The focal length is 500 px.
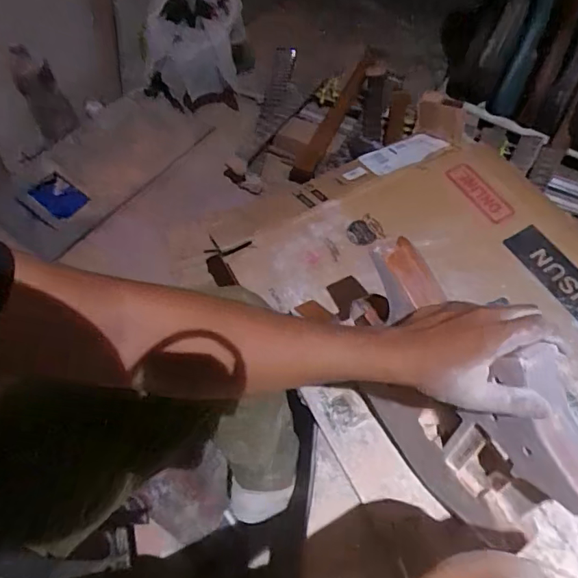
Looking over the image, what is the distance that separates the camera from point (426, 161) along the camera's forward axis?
34.37 inches

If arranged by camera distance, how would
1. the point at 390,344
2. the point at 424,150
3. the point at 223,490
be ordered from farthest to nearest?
1. the point at 223,490
2. the point at 424,150
3. the point at 390,344

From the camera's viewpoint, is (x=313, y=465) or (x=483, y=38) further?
(x=483, y=38)

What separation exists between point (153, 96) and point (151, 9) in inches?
9.30

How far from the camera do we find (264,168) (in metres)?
1.376

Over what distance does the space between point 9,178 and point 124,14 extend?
0.533 m

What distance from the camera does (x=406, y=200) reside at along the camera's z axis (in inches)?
33.50

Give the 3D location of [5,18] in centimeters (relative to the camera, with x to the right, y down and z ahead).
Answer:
(-71.6, -68.4, 125.3)

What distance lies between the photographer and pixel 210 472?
3.435 feet

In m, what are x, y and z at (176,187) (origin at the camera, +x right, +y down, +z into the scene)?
(-0.321, -0.289, 1.422)

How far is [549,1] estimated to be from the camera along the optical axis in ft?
3.878

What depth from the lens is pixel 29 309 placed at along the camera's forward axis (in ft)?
1.079

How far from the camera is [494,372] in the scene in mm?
420

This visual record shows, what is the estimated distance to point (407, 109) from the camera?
1414mm

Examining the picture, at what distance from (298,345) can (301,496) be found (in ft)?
2.200

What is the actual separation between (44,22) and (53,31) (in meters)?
0.026

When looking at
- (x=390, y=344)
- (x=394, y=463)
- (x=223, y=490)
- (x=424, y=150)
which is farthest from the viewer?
(x=223, y=490)

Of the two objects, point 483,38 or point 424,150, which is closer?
point 424,150

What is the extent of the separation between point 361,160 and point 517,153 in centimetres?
70.6

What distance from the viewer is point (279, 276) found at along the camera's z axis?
803 millimetres

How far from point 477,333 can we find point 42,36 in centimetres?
139.9

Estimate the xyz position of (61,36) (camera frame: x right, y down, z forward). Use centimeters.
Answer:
(-60.5, -67.2, 131.8)

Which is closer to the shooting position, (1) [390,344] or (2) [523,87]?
(1) [390,344]
